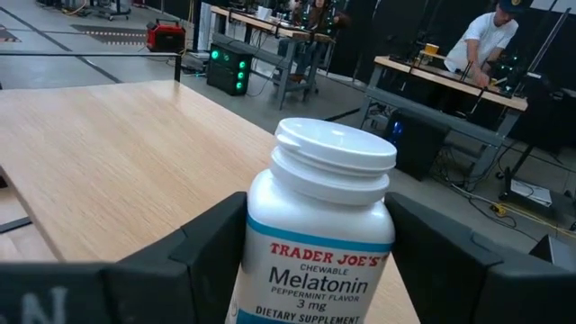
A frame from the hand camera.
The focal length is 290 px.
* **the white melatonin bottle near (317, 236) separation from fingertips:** 2.4 centimeters.
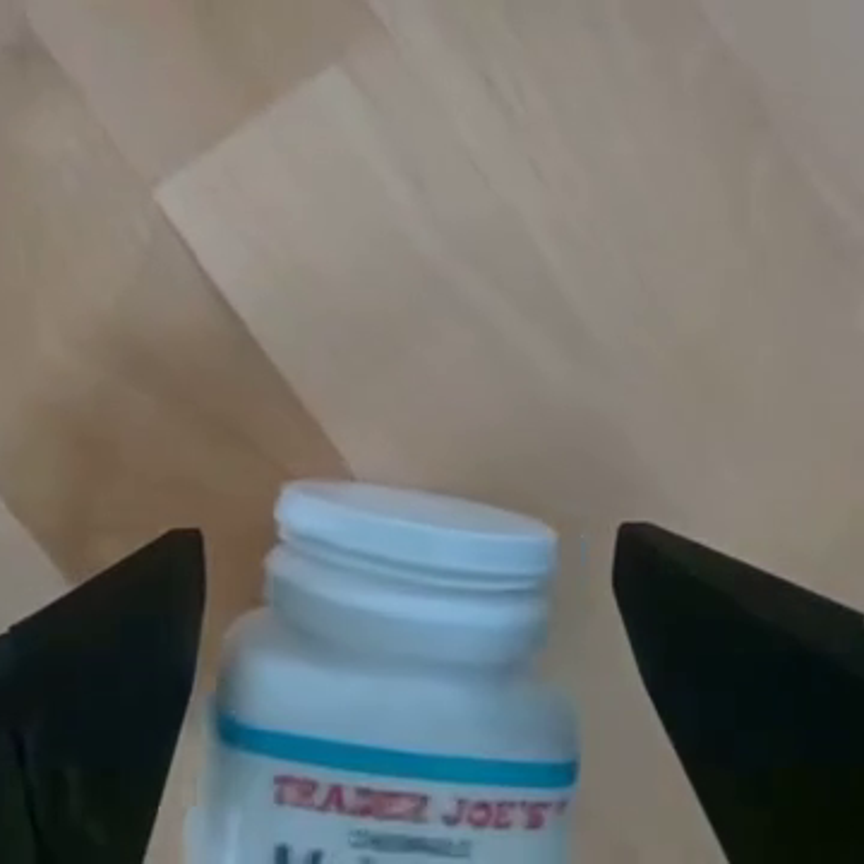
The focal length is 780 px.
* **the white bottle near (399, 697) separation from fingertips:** 2.1 centimeters.
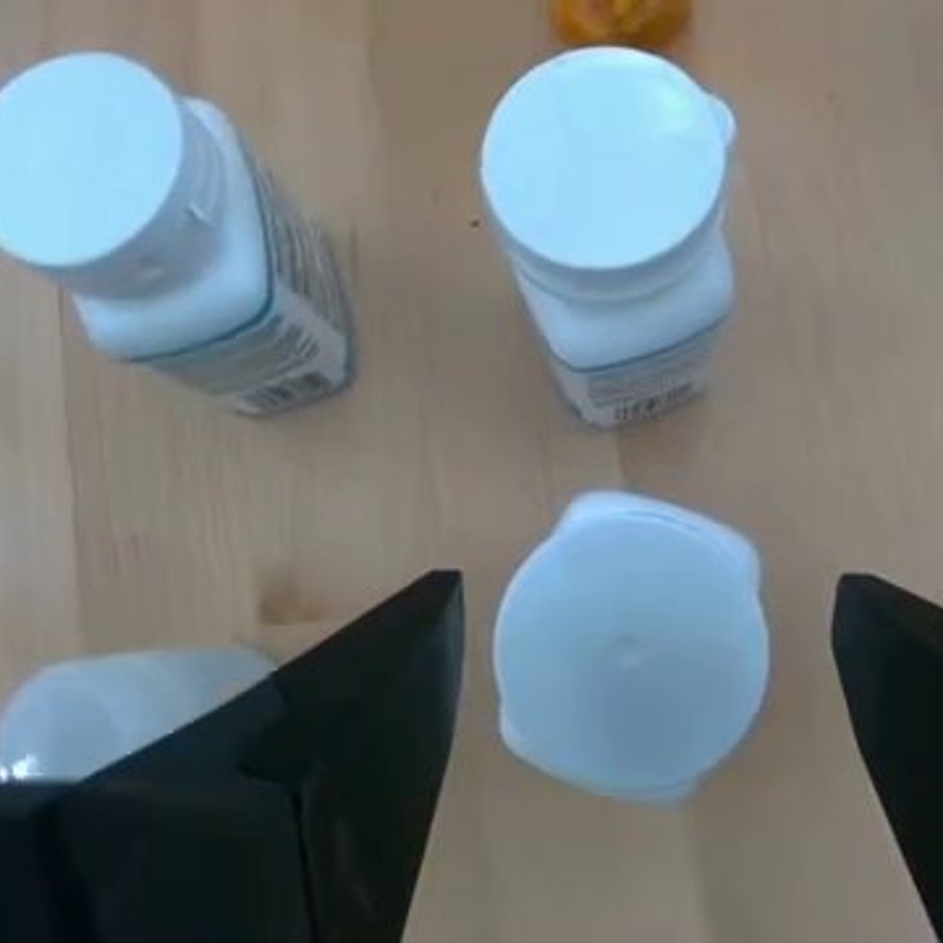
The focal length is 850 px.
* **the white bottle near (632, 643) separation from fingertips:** 0.8 centimeters.
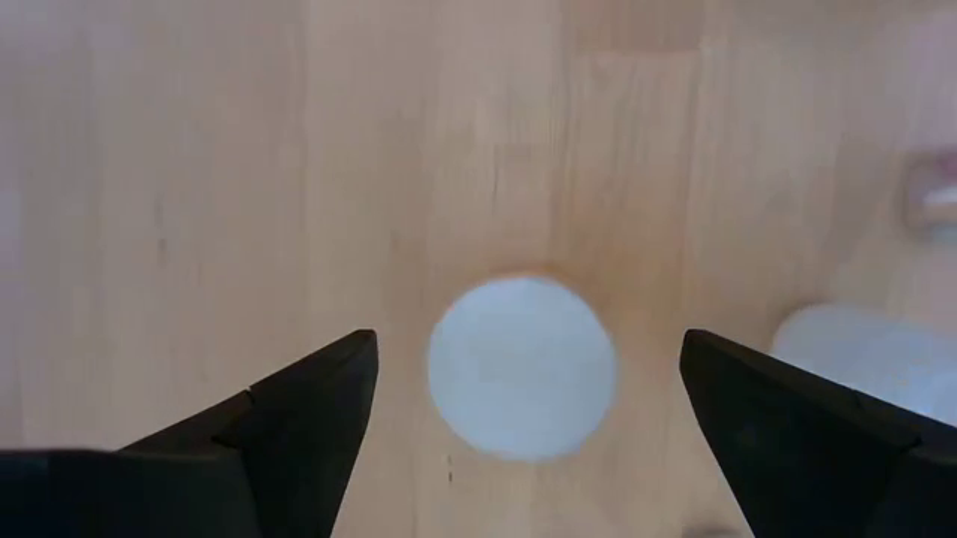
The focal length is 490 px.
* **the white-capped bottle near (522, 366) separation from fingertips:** 0.7 centimeters.
